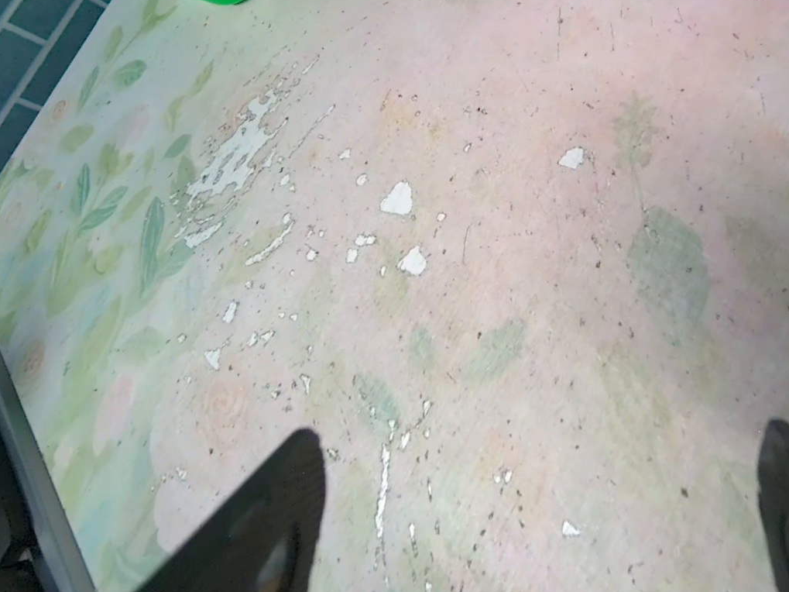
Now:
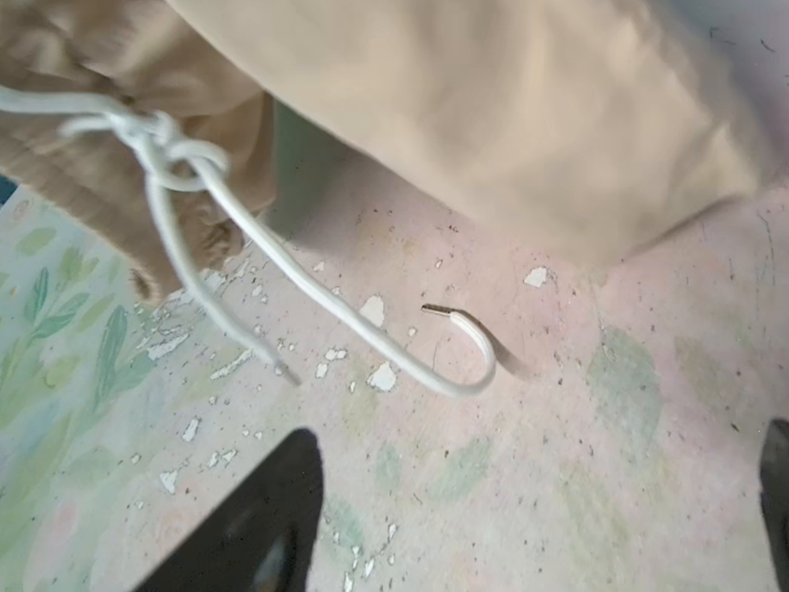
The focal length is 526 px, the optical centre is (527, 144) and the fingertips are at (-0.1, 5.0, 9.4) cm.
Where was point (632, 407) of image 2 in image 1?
[676, 289]
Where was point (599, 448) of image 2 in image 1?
[640, 330]
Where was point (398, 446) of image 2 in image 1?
[430, 328]
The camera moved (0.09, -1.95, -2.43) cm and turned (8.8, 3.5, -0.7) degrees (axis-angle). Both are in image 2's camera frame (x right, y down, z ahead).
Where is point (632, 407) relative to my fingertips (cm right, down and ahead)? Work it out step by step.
Same point in image 1: (676, 289)
Lens distortion: small, but non-square pixels can throw off triangulation
Depth ≈ 22.3 cm
Right of the camera ≈ 4.4 cm
Down from the camera ≈ 10.4 cm
Offset = (right, down, depth) - fingertips = (4.4, 10.4, 22.3) - (-0.1, 5.0, 9.4) = (4.5, 5.4, 12.9) cm
Would closing now pinch that exact spot? no
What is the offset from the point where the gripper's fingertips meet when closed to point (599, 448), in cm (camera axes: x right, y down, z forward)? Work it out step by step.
Same point in image 1: (640, 330)
Lens distortion: small, but non-square pixels can throw off triangulation
Depth ≈ 22.0 cm
Right of the camera ≈ 3.0 cm
Down from the camera ≈ 11.9 cm
Offset = (right, down, depth) - fingertips = (3.0, 11.9, 22.0) - (-0.1, 5.0, 9.4) = (3.1, 6.9, 12.6) cm
Would closing now pinch that exact spot? no
